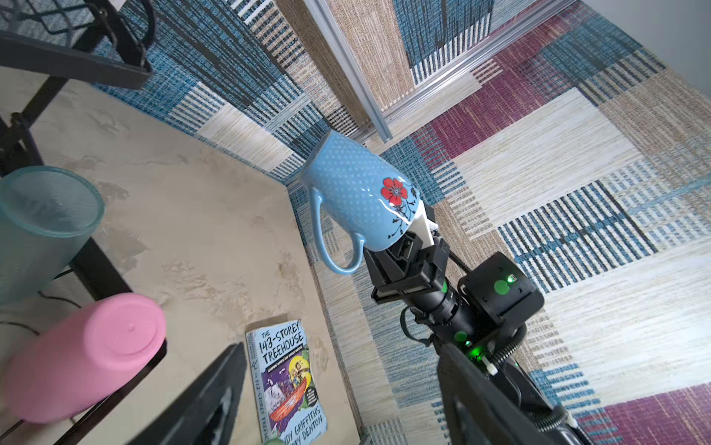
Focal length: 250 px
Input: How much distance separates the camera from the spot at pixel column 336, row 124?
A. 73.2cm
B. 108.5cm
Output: A
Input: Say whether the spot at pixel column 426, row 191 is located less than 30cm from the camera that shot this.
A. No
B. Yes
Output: A
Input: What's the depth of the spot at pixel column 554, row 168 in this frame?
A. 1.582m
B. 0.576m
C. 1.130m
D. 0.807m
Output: B
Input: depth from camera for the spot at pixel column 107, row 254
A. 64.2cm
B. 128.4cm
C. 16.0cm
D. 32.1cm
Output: D
